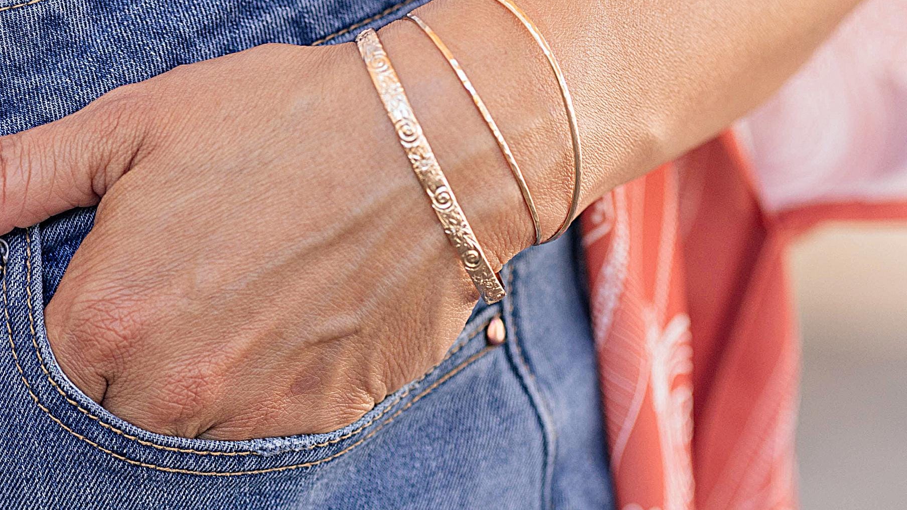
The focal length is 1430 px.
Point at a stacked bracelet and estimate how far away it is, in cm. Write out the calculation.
Position in the image: (428, 167)
Opposite edges: (360, 33), (492, 302)
Span in the image = √((492 - 360)² + (302 - 33)²) = 300 px
Physical span ≈ 6.1 cm
Distance from the camera = focal length × physical span / span in the image = 1430 × 6.1 / 300 = 29.1 cm
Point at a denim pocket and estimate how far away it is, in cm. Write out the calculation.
Position in the image: (170, 447)
Opposite edges: (14, 363), (507, 367)
Span in the image = √((507 - 14)² + (367 - 363)²) = 493 px
Physical span ≈ 10.3 cm
Distance from the camera = focal length × physical span / span in the image = 1430 × 10.3 / 493 = 29.9 cm
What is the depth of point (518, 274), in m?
0.345
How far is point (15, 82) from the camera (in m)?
0.301
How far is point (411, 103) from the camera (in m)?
0.291
